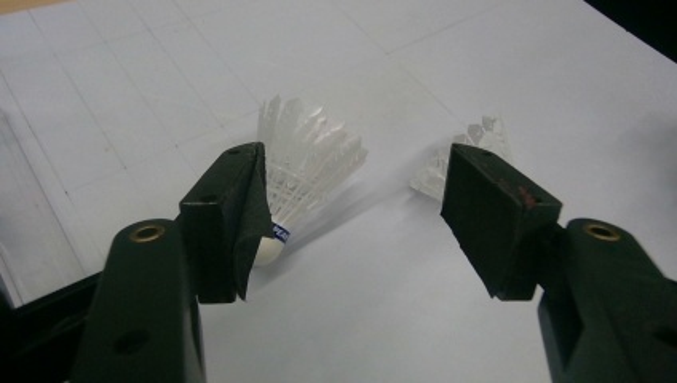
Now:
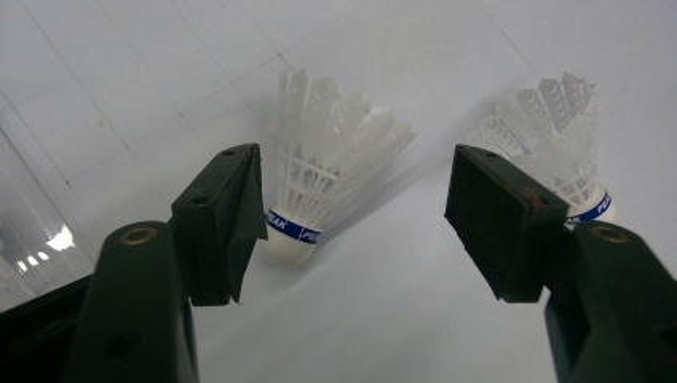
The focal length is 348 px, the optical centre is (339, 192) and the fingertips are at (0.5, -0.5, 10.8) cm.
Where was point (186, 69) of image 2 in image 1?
[184, 114]
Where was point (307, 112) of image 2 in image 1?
[279, 125]
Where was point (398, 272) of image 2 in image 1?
[360, 280]
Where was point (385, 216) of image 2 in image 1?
[348, 231]
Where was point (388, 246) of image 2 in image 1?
[350, 257]
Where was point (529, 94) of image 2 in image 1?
[462, 138]
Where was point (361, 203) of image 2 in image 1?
[326, 220]
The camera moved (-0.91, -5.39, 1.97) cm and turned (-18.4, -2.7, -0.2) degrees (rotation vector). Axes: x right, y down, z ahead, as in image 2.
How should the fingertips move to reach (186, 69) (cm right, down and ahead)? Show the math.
In image 1: (184, 114)
Lens distortion: small
With the camera's turn undone = (184, 114) rotated by (18.4, 2.7, 0.2) degrees = (184, -15)
Shift in y = -15 − 69 = -84 px
Pixels from centre = -15 − 192 = -207 px
Depth = (focal length × move down − pixels from centre × move ahead) ÷ shift = (348 × (-5.39) − (-207) × 1.97) ÷ (-84) = (-1875.72 − (-407.79)) ÷ (-84) = -1467.93 ÷ (-84) = 17.5 cm
Right of the camera = (x − centre x) × depth ÷ focal length = (186 − 339) × 17.5 ÷ 348 = -7.7 cm
Down from the camera = (y − centre y) × depth ÷ focal length = (69 − 192) × 17.5 ÷ 348 = -6.2 cm
Offset = (right, down, depth) − fingertips = (-7.7, -6.2, 17.5) − (0.5, -0.5, 10.8) = (-8.2, -5.7, 6.7) cm
Would closing now pinch that exact spot? no
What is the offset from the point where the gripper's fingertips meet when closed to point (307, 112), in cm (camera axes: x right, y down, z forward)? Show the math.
In image 1: (279, 125)
Lens distortion: small
With the camera's turn undone = (279, 125) rotated by (18.4, 2.7, 0.2) degrees = (290, -2)
Shift in y = -2 − 112 = -114 px
Pixels from centre = -2 − 192 = -194 px
Depth = (focal length × move down − pixels from centre × move ahead) ÷ shift = (348 × (-5.39) − (-194) × 1.97) ÷ (-114) = (-1875.72 − (-382.18)) ÷ (-114) = -1493.54 ÷ (-114) = 13.1 cm
Right of the camera = (x − centre x) × depth ÷ focal length = (307 − 339) × 13.1 ÷ 348 = -1.2 cm
Down from the camera = (y − centre y) × depth ÷ focal length = (112 − 192) × 13.1 ÷ 348 = -3.0 cm
Offset = (right, down, depth) − fingertips = (-1.2, -3.0, 13.1) − (0.5, -0.5, 10.8) = (-1.7, -2.5, 2.3) cm
Would closing now pinch that exact spot? no
